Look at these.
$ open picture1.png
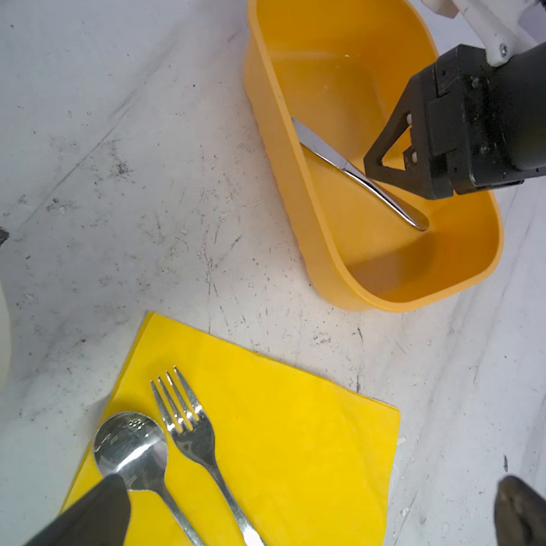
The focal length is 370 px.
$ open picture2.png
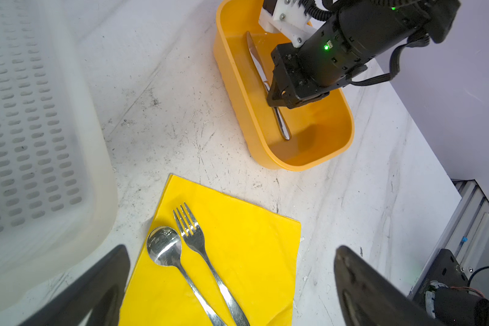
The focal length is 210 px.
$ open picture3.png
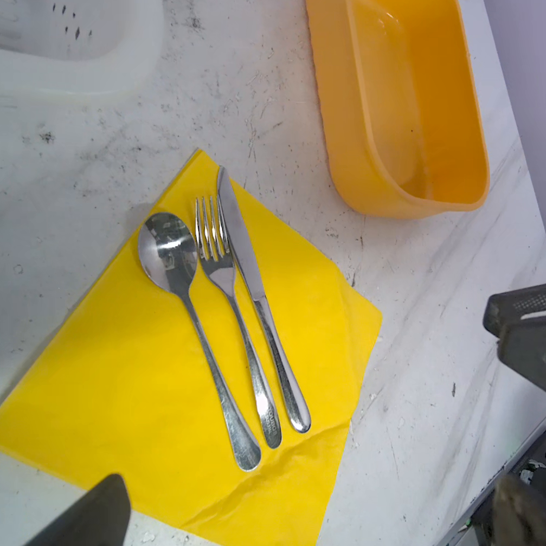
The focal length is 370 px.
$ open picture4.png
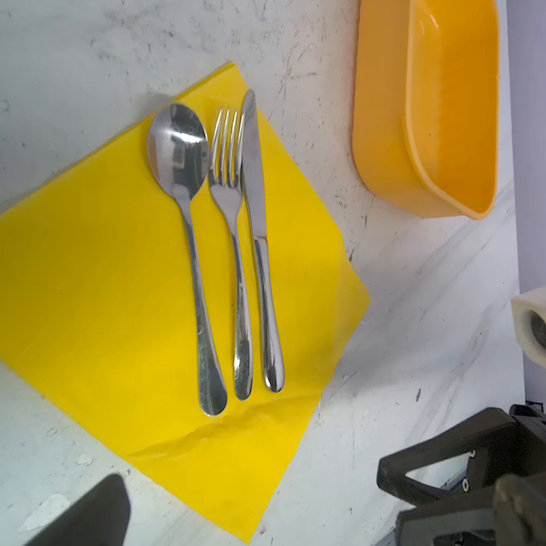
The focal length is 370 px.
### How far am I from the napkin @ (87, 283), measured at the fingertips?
5.7 in.

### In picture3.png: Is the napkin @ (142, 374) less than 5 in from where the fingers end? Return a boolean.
False

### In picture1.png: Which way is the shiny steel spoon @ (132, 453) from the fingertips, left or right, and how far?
Left: 3.9 in.

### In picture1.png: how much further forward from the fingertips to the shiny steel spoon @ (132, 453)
3.2 in.

